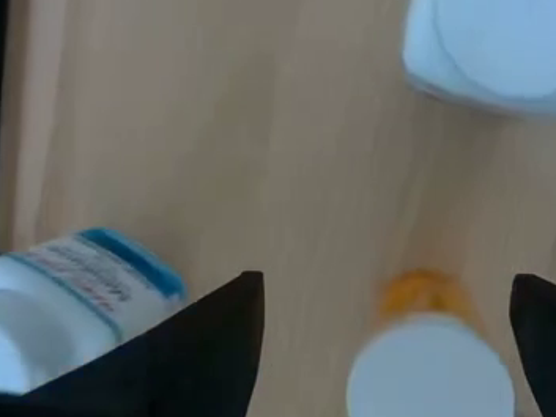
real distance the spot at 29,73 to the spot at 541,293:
387 millimeters.
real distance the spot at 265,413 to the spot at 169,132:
123 millimeters.
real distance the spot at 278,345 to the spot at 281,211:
56 millimeters.
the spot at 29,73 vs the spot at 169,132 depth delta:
177 millimeters.
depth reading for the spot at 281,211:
203 millimeters.
